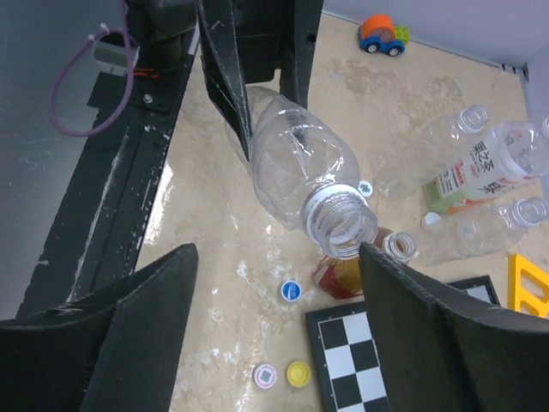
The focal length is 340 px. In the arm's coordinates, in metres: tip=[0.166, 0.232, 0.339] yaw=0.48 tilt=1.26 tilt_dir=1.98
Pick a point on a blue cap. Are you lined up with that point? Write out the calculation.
Blue cap: at (290, 291)
Going straight down, the gripper lands at: (224, 314)
Offset right in the image ≈ 0.086 m
Offset up in the image ≈ 0.032 m
Image right, in the arm's axes = (cos(yaw), sin(yaw)) = (cos(0.48), sin(0.48)) = (0.887, 0.462)
Image up, in the arm's axes = (-sin(yaw), cos(yaw)) = (-0.462, 0.887)
Move = offset right * image right + offset up * image up = 0.086 * (0.887, 0.462) + 0.032 * (-0.462, 0.887) = (0.061, 0.068) m
New position = tip + move = (0.166, 0.232) + (0.061, 0.068) = (0.227, 0.300) m
Distance to move = sqrt(0.061^2 + 0.068^2) = 0.091 m
Lined up (within 0.02 m)? 0.091 >= 0.02, so no
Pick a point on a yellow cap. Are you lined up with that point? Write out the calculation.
Yellow cap: at (298, 373)
Going straight down, the gripper lands at: (224, 314)
Offset right in the image ≈ 0.099 m
Offset up in the image ≈ -0.073 m
Image right, in the arm's axes = (cos(yaw), sin(yaw)) = (cos(0.48), sin(0.48)) = (0.887, 0.462)
Image up, in the arm's axes = (-sin(yaw), cos(yaw)) = (-0.462, 0.887)
Move = offset right * image right + offset up * image up = 0.099 * (0.887, 0.462) + (-0.073) * (-0.462, 0.887) = (0.122, -0.019) m
New position = tip + move = (0.166, 0.232) + (0.122, -0.019) = (0.288, 0.213) m
Distance to move = sqrt(0.122^2 + (-0.019)^2) = 0.123 m
Lined up (within 0.02 m)? 0.123 >= 0.02, so no
